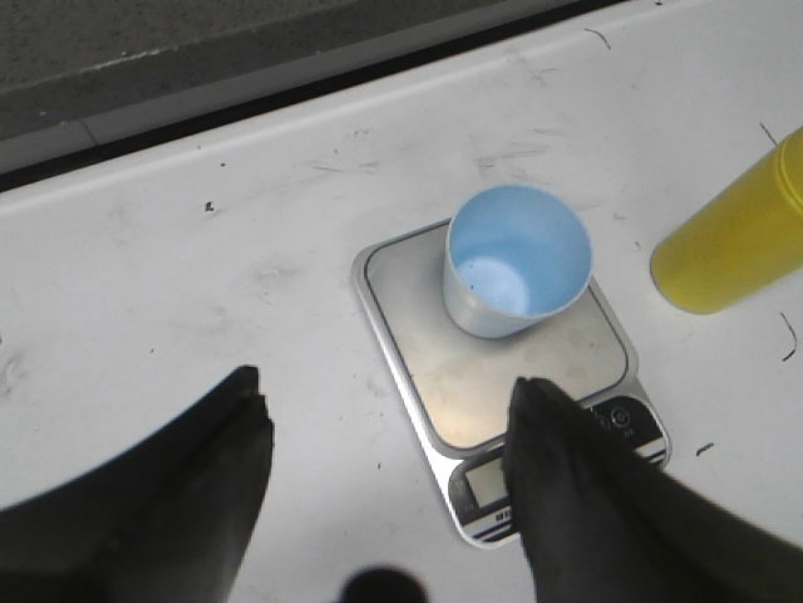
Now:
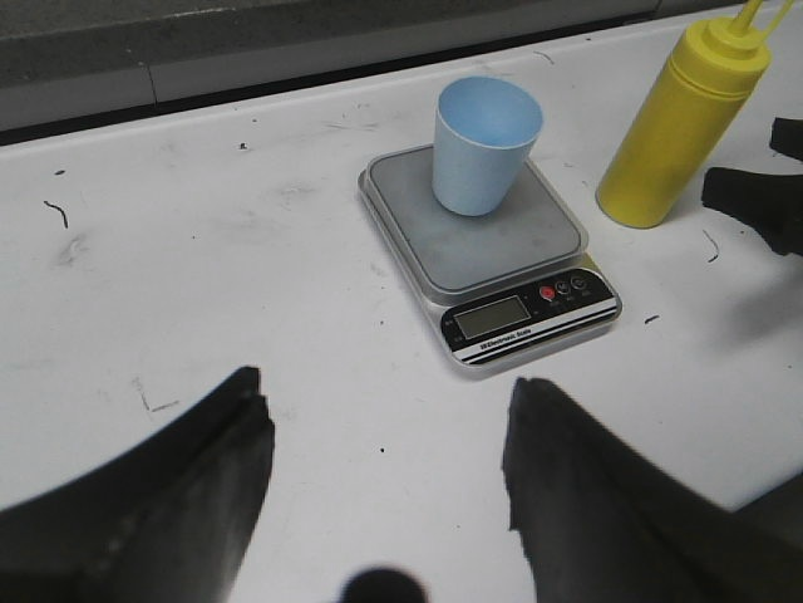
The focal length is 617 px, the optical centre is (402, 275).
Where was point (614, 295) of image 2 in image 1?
[663, 434]
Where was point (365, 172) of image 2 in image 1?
[360, 263]
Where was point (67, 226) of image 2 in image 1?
[2, 342]
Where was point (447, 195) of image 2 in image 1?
[460, 317]
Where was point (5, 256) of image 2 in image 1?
out of view
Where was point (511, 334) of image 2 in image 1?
hidden
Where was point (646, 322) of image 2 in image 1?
[698, 453]
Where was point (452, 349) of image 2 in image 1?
[461, 522]
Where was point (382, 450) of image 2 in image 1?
out of view
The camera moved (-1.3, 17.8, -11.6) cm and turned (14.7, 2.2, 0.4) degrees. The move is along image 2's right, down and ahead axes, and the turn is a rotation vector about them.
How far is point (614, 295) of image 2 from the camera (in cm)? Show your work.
In image 1: (663, 434)
Lens distortion: small
Corrected for the turn = (663, 434) rotated by (-14.7, -2.2, -0.4) degrees = (663, 613)
Shift in y = 613 − 295 = 318 px
Pixels from centre = 613 − 275 = 338 px
Depth = (focal length × move down − pixels from centre × move ahead) ÷ shift = (617 × 17.8 − 338 × (-11.6)) ÷ 318 = (10982.6 − (-3920.8)) ÷ 318 = 14903.4 ÷ 318 = 46.9 cm
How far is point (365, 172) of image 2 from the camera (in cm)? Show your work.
In image 1: (360, 263)
Lens distortion: small
Corrected for the turn = (360, 263) rotated by (-14.7, -2.2, -0.4) degrees = (335, 425)
Shift in y = 425 − 172 = 253 px
Pixels from centre = 425 − 275 = 150 px
Depth = (focal length × move down − pixels from centre × move ahead) ÷ shift = (617 × 17.8 − 150 × (-11.6)) ÷ 253 = (10982.6 − (-1740)) ÷ 253 = 12722.6 ÷ 253 = 50.3 cm
